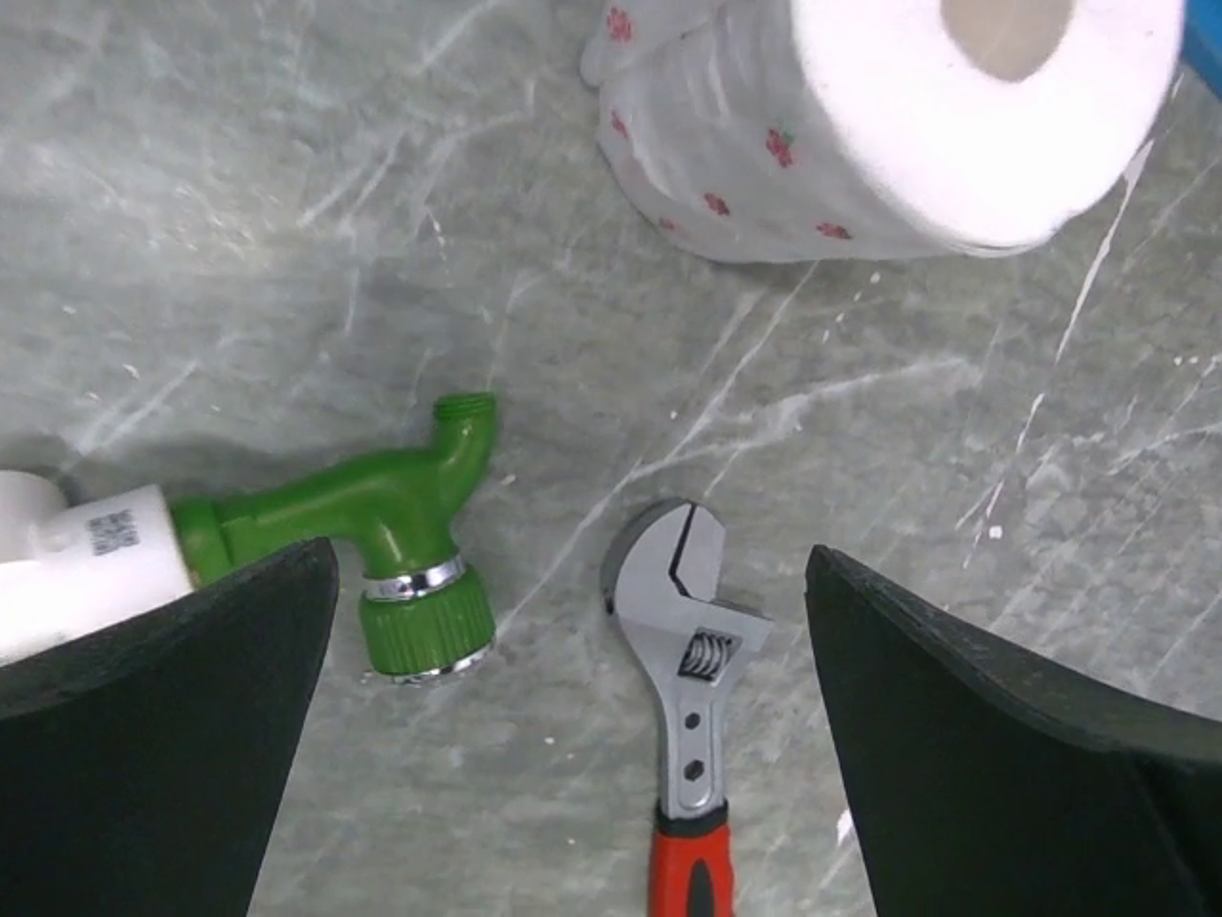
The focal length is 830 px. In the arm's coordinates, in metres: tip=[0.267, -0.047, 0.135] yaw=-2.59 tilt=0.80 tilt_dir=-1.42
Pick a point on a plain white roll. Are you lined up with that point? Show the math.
Plain white roll: pixel (831, 128)
Spot straight below the gripper: (448, 466)
Gap right in the image ~ 0.059 m
Gap up in the image ~ 0.082 m
Image right, in the arm's axes = (cos(yaw), sin(yaw)) = (cos(-2.59), sin(-2.59)) = (-0.852, -0.524)
Image up, in the arm's axes = (-sin(yaw), cos(yaw)) = (0.524, -0.852)
Move = gap right * image right + gap up * image up = 0.059 * (-0.852, -0.524) + 0.082 * (0.524, -0.852) = (-0.007, -0.101) m
Goal = tip + move = (0.267, -0.047) + (-0.007, -0.101) = (0.260, -0.148) m
Distance to move = sqrt((-0.007)**2 + (-0.101)**2) = 0.101 m
Lined up (within 0.02 m)? 0.101 >= 0.02, so no
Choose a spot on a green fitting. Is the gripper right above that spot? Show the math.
Green fitting: pixel (380, 505)
Spot straight below the gripper: (448, 466)
Gap right in the image ~ -0.021 m
Gap up in the image ~ -0.009 m
Image right, in the arm's axes = (cos(yaw), sin(yaw)) = (cos(-2.59), sin(-2.59)) = (-0.852, -0.524)
Image up, in the arm's axes = (-sin(yaw), cos(yaw)) = (0.524, -0.852)
Move = gap right * image right + gap up * image up = -0.021 * (-0.852, -0.524) + (-0.009) * (0.524, -0.852) = (0.013, 0.019) m
Goal = tip + move = (0.267, -0.047) + (0.013, 0.019) = (0.280, -0.028) m
Distance to move = sqrt(0.013**2 + 0.019**2) = 0.023 m
Lined up (within 0.02 m)? 0.023 >= 0.02, so no
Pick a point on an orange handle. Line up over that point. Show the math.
Orange handle: pixel (690, 870)
Spot straight below the gripper: (448, 466)
Gap right in the image ~ 0.092 m
Gap up in the image ~ -0.162 m
Image right, in the arm's axes = (cos(yaw), sin(yaw)) = (cos(-2.59), sin(-2.59)) = (-0.852, -0.524)
Image up, in the arm's axes = (-sin(yaw), cos(yaw)) = (0.524, -0.852)
Move = gap right * image right + gap up * image up = 0.092 * (-0.852, -0.524) + (-0.162) * (0.524, -0.852) = (-0.163, 0.090) m
Goal = tip + move = (0.267, -0.047) + (-0.163, 0.090) = (0.104, 0.043) m
Distance to move = sqrt((-0.163)**2 + 0.090**2) = 0.186 m
Lined up already (within 0.02 m)? 0.186 >= 0.02, so no
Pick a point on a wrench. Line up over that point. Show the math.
Wrench: pixel (695, 639)
Spot straight below the gripper: (448, 466)
Gap right in the image ~ 0.090 m
Gap up in the image ~ -0.069 m
Image right, in the arm's axes = (cos(yaw), sin(yaw)) = (cos(-2.59), sin(-2.59)) = (-0.852, -0.524)
Image up, in the arm's axes = (-sin(yaw), cos(yaw)) = (0.524, -0.852)
Move = gap right * image right + gap up * image up = 0.090 * (-0.852, -0.524) + (-0.069) * (0.524, -0.852) = (-0.113, 0.012) m
Goal = tip + move = (0.267, -0.047) + (-0.113, 0.012) = (0.154, -0.035) m
Distance to move = sqrt((-0.113)**2 + 0.012**2) = 0.114 m
Lined up already (within 0.02 m)? 0.114 >= 0.02, so no
